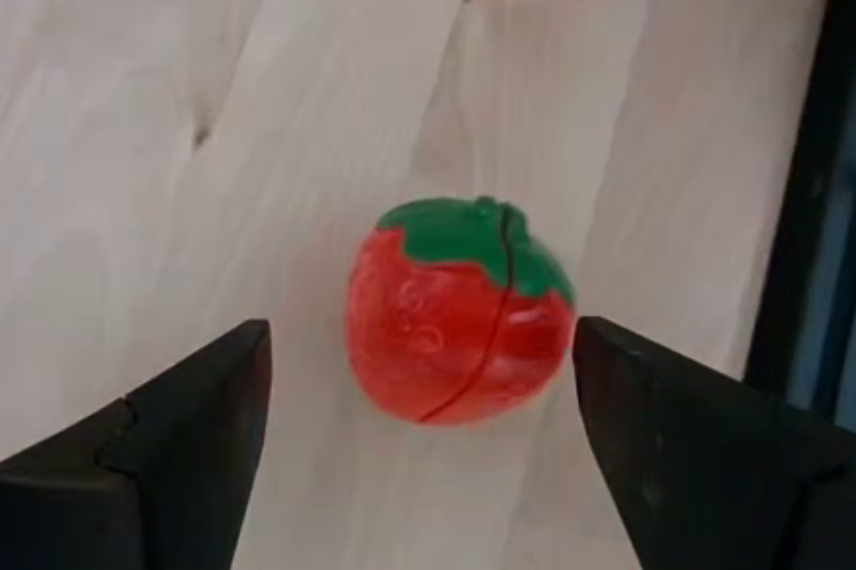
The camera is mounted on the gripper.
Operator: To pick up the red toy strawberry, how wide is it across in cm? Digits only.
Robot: 4.3
